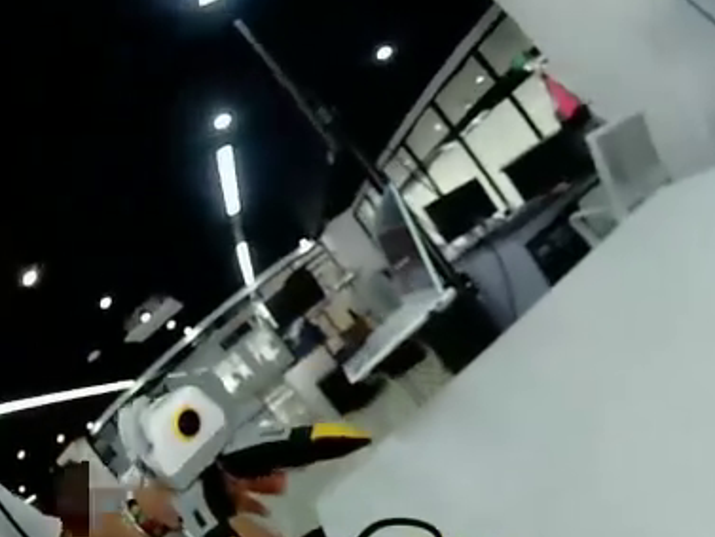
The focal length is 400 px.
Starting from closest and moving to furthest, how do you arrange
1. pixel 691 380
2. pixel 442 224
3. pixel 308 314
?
pixel 691 380 < pixel 442 224 < pixel 308 314

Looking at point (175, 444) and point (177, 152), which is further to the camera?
point (177, 152)

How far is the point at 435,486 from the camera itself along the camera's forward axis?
391 mm

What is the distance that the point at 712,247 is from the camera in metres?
0.414

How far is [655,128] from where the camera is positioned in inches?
64.84

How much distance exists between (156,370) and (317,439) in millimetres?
5953

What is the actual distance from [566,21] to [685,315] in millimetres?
2234

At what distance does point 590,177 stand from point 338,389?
2.979 m

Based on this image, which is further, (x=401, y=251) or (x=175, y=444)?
(x=401, y=251)

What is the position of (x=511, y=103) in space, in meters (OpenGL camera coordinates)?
(1.288, 1.553, -3.231)

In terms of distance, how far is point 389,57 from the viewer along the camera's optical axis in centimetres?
345.7

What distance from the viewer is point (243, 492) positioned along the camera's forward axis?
31.6 cm

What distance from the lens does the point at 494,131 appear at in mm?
3594

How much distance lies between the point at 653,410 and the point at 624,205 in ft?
4.797

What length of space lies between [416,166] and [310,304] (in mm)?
2205

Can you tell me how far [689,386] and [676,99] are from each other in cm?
207.8

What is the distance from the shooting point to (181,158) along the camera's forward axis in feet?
9.973

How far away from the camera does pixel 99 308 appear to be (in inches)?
154.59

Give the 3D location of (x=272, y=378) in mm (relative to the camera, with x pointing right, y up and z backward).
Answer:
(-1240, -1494, -5427)

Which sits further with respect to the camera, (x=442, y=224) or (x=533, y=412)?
(x=442, y=224)

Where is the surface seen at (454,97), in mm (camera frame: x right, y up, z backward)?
(892, 1787, -3776)

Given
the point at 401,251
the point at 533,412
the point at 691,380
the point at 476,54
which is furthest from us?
the point at 476,54

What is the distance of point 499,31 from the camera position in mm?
2867
